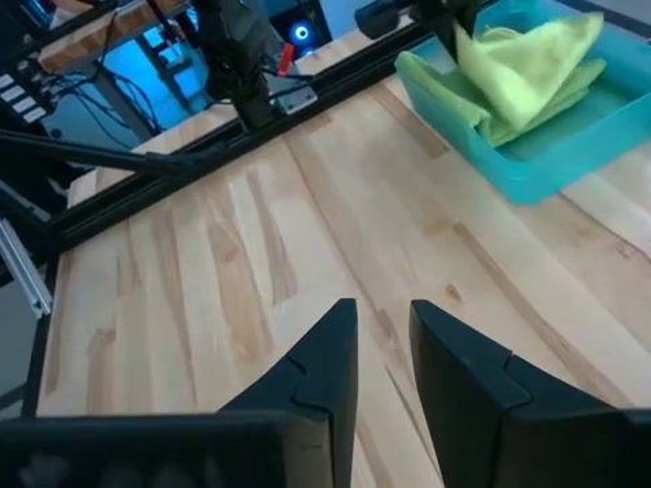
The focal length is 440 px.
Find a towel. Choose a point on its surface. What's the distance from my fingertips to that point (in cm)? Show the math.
Where the fingertips would meet: at (394, 317), depth ≈ 10.9 cm
Towel: at (509, 100), depth ≈ 43.9 cm
Forward = object depth − fingertip depth = 43.9 − 10.9 = 33.0 cm
Right of the fingertips ≈ 14.7 cm
Down from the fingertips ≈ -15.9 cm
Straight-line distance = √(forward² + right² + down²) = √(33.0² + 14.7² + (-15.9)²) = 39.5 cm
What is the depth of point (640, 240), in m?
0.37
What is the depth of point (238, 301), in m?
0.47
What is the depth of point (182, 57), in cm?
267.8
